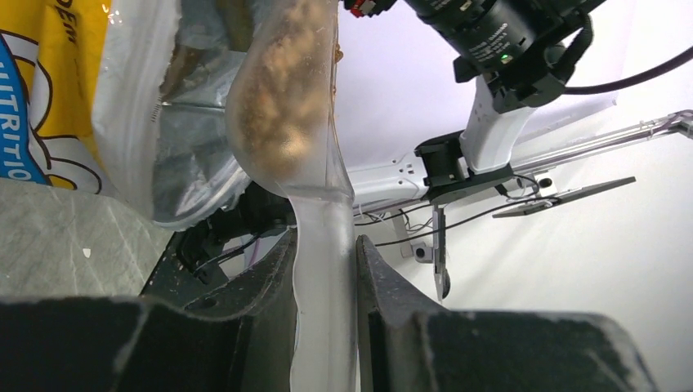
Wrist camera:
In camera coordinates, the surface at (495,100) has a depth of 13.6in.
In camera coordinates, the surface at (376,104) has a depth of 29.2in.
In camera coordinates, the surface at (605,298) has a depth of 53.2in.
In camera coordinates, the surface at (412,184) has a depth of 20.4in.
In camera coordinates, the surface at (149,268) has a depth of 15.9in.
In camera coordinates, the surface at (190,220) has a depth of 7.9in.
